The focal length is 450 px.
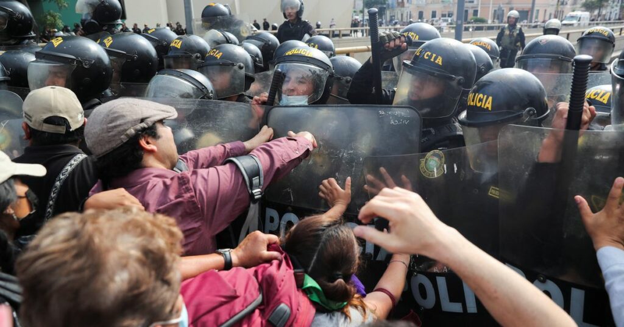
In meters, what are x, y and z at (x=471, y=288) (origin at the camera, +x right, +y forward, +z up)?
(0.38, 1.05, -0.29)

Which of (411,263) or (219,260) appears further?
(411,263)

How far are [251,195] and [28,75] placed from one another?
9.28 ft

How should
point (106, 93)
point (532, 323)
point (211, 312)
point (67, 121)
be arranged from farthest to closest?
1. point (106, 93)
2. point (67, 121)
3. point (211, 312)
4. point (532, 323)

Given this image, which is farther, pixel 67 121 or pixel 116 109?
pixel 67 121

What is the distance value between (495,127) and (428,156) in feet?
1.83

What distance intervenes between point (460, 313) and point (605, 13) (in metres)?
68.0

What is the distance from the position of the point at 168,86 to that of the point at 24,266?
232cm

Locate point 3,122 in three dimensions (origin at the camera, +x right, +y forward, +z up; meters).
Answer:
(-2.01, 2.92, 0.27)

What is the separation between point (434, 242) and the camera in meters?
1.03

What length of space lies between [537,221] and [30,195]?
2.03m

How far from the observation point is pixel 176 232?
1.04 m

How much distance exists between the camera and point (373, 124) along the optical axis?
86.0 inches

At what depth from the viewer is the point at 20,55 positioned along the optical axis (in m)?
4.41

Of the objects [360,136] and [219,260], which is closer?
[219,260]

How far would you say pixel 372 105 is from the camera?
7.22 feet

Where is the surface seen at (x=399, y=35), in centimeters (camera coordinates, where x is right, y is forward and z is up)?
(66, 337, 97)

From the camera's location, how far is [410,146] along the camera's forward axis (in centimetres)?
212

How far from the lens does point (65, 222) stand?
0.90 metres

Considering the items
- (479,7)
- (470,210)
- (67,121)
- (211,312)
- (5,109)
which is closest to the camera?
(211,312)

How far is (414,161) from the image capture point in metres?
1.99

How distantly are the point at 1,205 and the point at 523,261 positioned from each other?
2.03 meters

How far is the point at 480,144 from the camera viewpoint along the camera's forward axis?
6.51 feet
